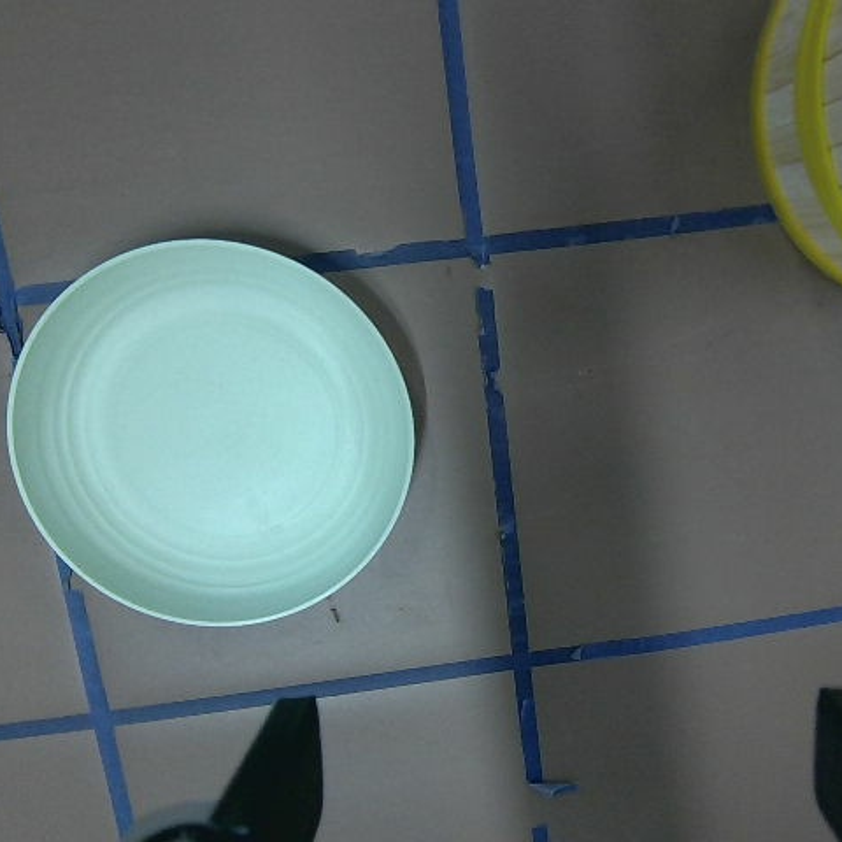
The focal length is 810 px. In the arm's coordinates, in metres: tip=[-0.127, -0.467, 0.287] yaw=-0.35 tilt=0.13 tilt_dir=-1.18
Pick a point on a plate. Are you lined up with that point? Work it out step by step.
Plate: at (211, 432)
Where the gripper would land: (476, 422)
Gap right in the picture: about -0.143 m
Gap up in the picture: about -0.002 m
Picture right, in the arm's axes = (cos(yaw), sin(yaw)) = (cos(-0.35), sin(-0.35)) = (0.939, -0.343)
Picture up, in the arm's axes = (-sin(yaw), cos(yaw)) = (0.343, 0.939)
Move = gap right * picture right + gap up * picture up = -0.143 * (0.939, -0.343) + (-0.002) * (0.343, 0.939) = (-0.135, 0.047) m
Goal = tip + move = (-0.127, -0.467) + (-0.135, 0.047) = (-0.262, -0.420) m
Distance to move = sqrt((-0.135)^2 + 0.047^2) = 0.143 m
Lined up (within 0.02 m)? 0.143 >= 0.02, so no
